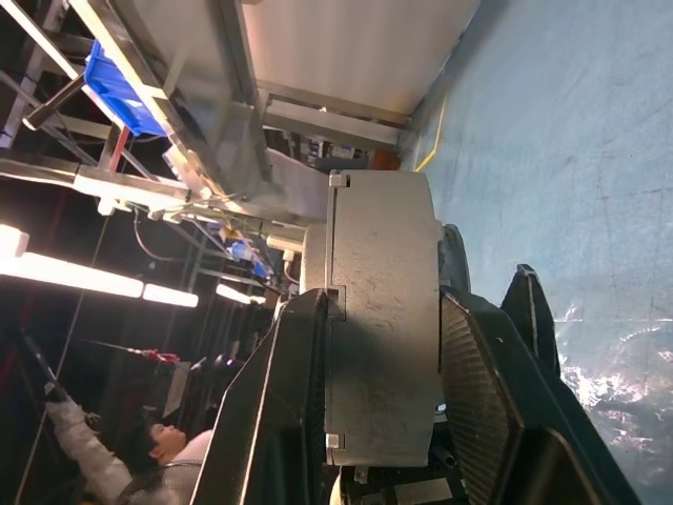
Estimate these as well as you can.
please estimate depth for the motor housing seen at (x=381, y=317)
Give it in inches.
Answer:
about 3.6 in
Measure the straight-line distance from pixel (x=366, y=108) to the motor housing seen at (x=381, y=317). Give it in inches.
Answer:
about 36.9 in
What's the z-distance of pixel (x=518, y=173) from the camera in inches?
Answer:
about 14.3 in
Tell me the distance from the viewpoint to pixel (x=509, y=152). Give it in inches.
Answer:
about 15.4 in
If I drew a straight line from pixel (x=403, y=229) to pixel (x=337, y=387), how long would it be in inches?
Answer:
about 1.6 in
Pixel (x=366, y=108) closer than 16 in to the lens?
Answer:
no
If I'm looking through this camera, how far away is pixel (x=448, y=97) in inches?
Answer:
about 26.6 in
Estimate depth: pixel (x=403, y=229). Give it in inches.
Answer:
about 4.0 in
